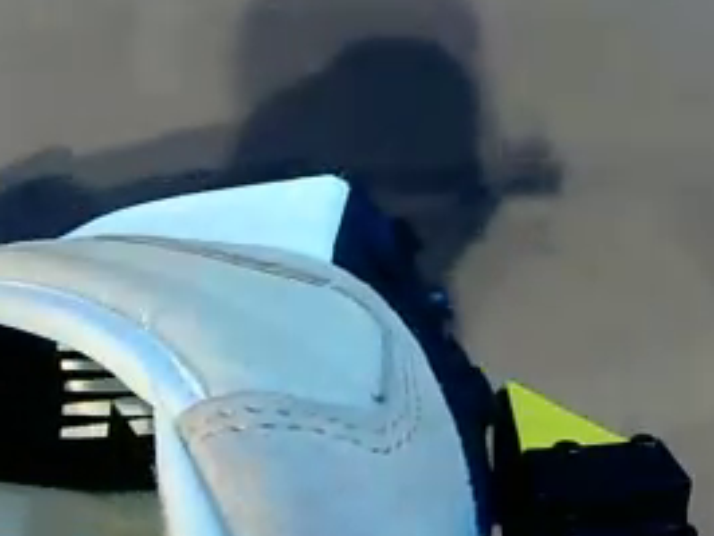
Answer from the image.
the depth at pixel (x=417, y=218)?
About 24.6 cm
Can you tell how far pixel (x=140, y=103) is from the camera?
About 24.0 cm
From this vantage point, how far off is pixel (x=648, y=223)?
About 24.1 cm
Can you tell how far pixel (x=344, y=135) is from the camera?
About 23.9 cm
